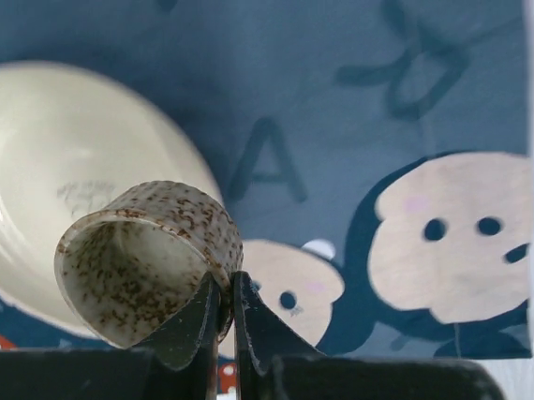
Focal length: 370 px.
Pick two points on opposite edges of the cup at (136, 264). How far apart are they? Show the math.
Actual size: about 7.3 cm
Edge pixels: (54, 272), (242, 255)
Size in pixels = sqrt((242 - 54)^2 + (272 - 255)^2) = 189 px
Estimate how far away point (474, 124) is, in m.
0.20
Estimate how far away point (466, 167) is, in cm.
21.4
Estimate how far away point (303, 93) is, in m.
0.20
